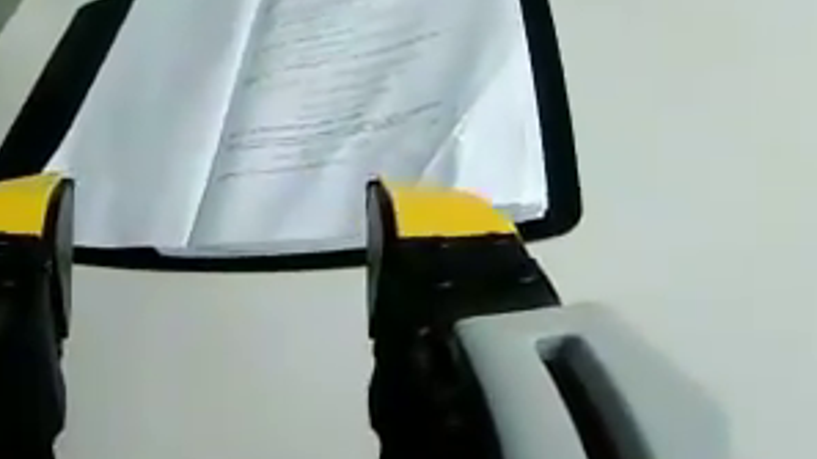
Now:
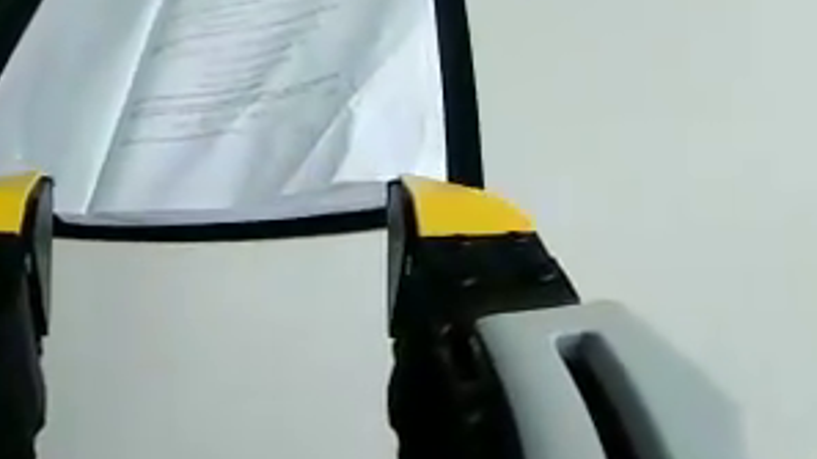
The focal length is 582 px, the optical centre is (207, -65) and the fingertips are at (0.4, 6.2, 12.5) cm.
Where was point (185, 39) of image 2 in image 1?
[281, 70]
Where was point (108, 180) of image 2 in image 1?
[208, 212]
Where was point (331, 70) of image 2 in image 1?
[433, 98]
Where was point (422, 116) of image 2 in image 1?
[522, 141]
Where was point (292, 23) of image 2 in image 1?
[390, 52]
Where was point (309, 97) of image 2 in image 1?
[412, 126]
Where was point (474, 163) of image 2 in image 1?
[572, 186]
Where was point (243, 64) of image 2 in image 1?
[342, 94]
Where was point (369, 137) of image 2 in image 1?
[475, 164]
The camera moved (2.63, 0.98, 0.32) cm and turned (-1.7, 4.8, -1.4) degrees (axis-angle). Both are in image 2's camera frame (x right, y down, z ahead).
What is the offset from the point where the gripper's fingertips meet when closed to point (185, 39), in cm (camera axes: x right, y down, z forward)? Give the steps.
Same point in image 1: (281, 70)
Lens distortion: small
Without the rotation = (281, 70) rotated by (1.7, -4.8, 1.4) degrees = (228, 52)
Parallax in x = 228 - 185 = 43 px
Pixels from centre = 228 - 207 = 21 px
Depth = (focal length * move right - pixels from centre * move ahead) / parallax = (582 * 2.63 - 21 * 0.32) / 43 = (1530.66 - 6.72) / 43 = 1523.94 / 43 = 35.4 cm
Right of the camera = (x - centre x) * depth / focal length = (185 - 207) * 35.4 / 582 = -1.3 cm
Down from the camera = (y - centre y) * depth / focal length = (39 - (-65)) * 35.4 / 582 = 6.3 cm
Offset = (right, down, depth) - fingertips = (-1.3, 6.3, 35.4) - (0.4, 6.2, 12.5) = (-1.7, 0.1, 22.9) cm
Between the fingers? no
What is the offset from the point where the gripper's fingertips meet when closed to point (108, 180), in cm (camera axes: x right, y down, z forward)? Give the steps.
Same point in image 1: (208, 212)
Lens distortion: too large to triangulate
Estimated depth: about 29.6 cm
Right of the camera: about -5.4 cm
Down from the camera: about 13.4 cm
Offset = (right, down, depth) - fingertips = (-5.4, 13.4, 29.6) - (0.4, 6.2, 12.5) = (-5.8, 7.2, 17.1) cm
Between the fingers? no
